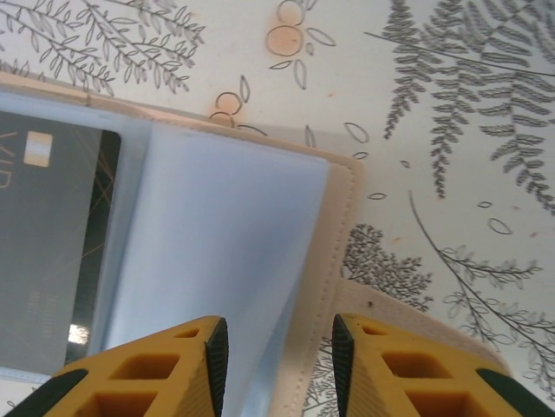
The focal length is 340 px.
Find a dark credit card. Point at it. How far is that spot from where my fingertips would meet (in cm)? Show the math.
Where the fingertips would meet: pixel (280, 332), depth ~ 9.4 cm
Dark credit card: pixel (58, 165), depth ~ 11.3 cm
Forward = object depth - fingertip depth = 11.3 - 9.4 = 1.9 cm
Right of the fingertips ~ -7.4 cm
Down from the fingertips ~ -4.8 cm
Straight-line distance = sqrt(forward**2 + right**2 + down**2) = sqrt(1.9**2 + (-7.4)**2 + (-4.8)**2) = 9.0 cm
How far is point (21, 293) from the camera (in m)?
0.12
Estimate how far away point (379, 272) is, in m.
0.12
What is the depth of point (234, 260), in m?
0.12
